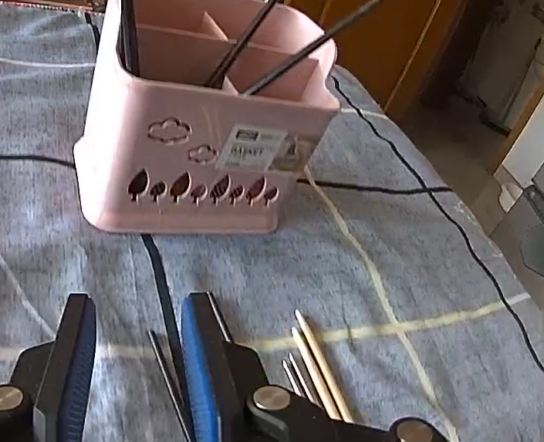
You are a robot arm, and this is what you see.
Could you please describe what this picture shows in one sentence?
A pink divided holder with dark sticks in it stands on a grey cloth patterned with dark and pale lines, while more thin sticks lie near the gripper's fingers in the foreground.
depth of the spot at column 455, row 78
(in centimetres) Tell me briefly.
About 325.5 cm from the camera.
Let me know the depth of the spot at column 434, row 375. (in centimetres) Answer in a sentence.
It's about 31.9 cm away.
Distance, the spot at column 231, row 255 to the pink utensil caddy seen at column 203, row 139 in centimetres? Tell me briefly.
Estimated: 8.5 cm.
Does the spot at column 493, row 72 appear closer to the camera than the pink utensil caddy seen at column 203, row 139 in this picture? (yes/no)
No
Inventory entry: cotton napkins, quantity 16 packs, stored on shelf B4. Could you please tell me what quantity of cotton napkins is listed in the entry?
16 packs
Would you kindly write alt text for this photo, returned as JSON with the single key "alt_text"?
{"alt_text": "Gripper fingers above a grey patterned cloth with loose chopsticks and a pink utensil holder"}
